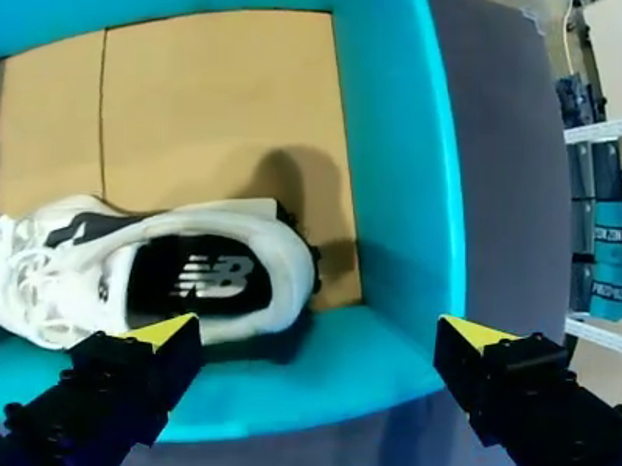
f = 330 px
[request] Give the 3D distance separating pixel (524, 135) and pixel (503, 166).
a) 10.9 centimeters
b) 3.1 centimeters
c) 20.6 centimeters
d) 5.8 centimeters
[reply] d
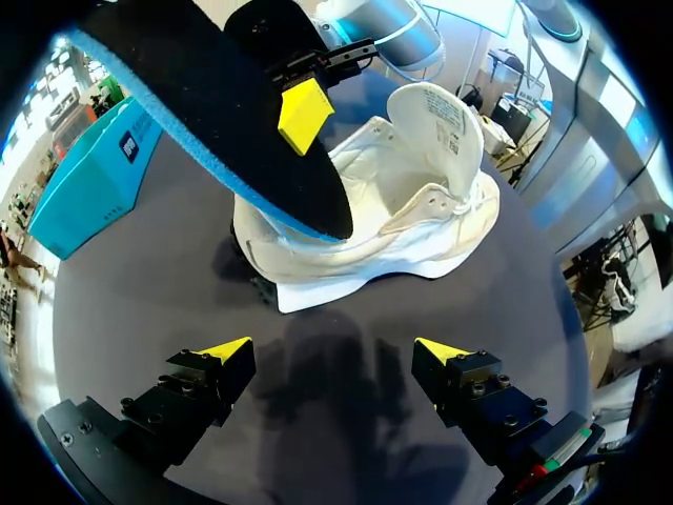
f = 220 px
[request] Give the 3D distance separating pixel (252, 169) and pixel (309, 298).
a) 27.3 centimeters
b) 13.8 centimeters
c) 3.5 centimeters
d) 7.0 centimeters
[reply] b
